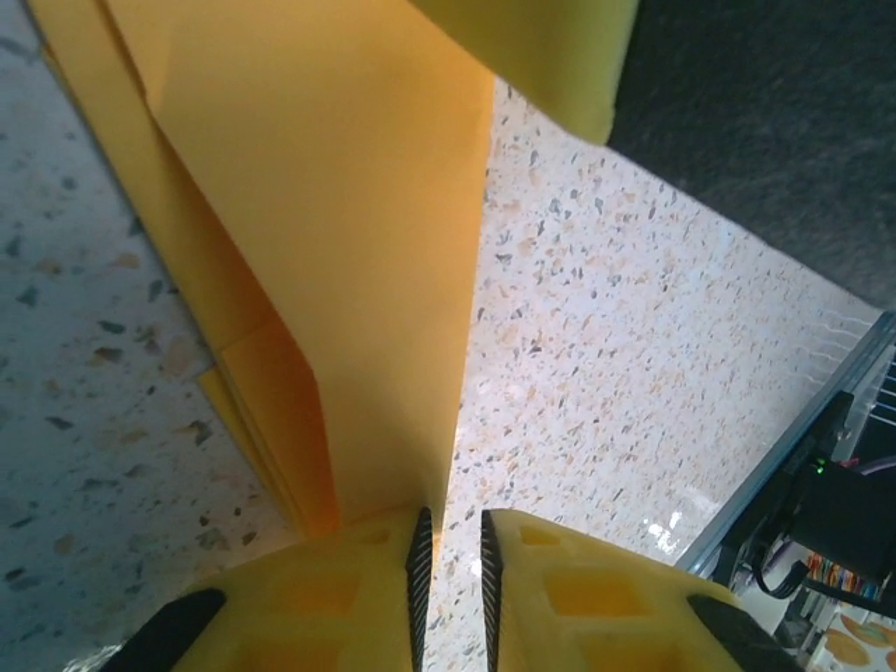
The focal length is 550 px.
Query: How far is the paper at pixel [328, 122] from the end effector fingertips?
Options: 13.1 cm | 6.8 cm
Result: 6.8 cm
